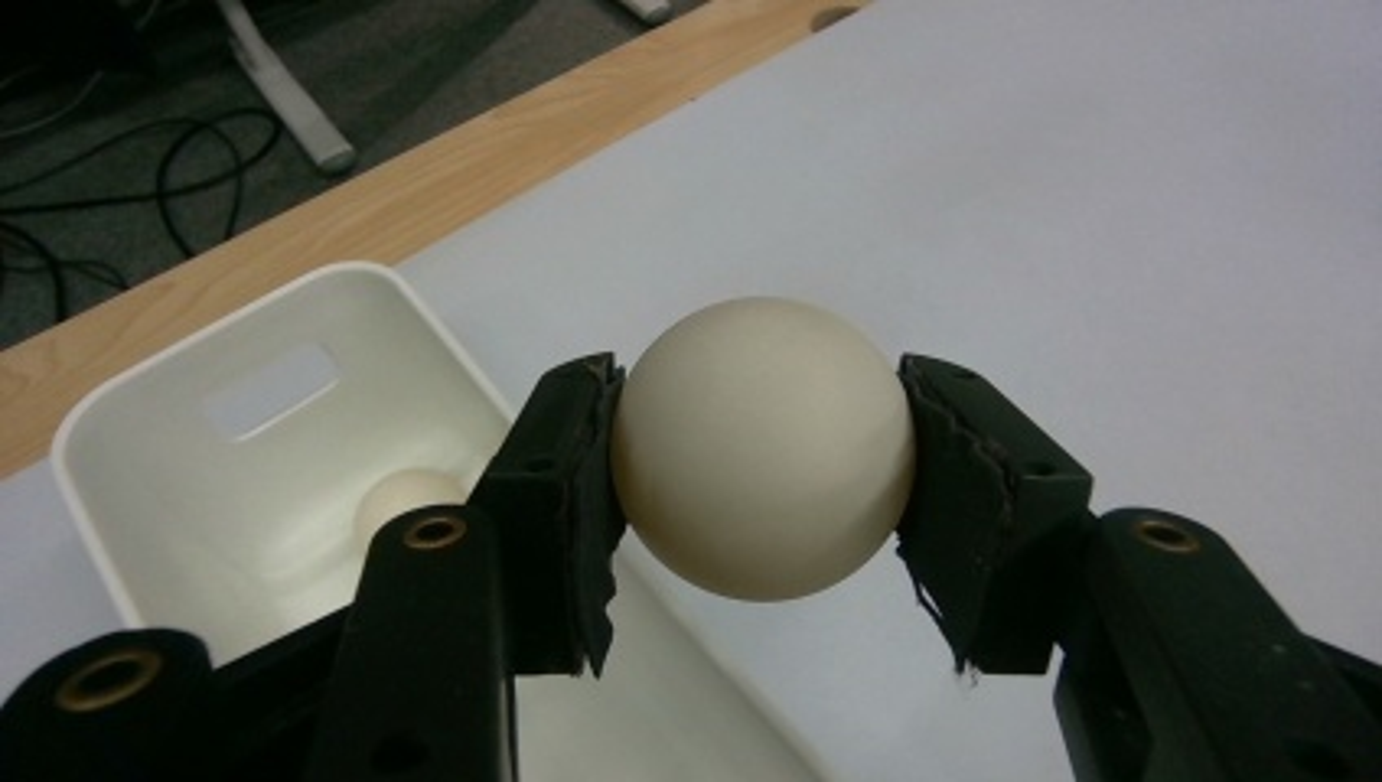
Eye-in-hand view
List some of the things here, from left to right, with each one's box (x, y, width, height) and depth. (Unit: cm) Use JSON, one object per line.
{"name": "black cable", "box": [0, 257, 130, 33], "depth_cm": 119.5}
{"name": "white plastic bin", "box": [55, 264, 457, 397], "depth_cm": 22.8}

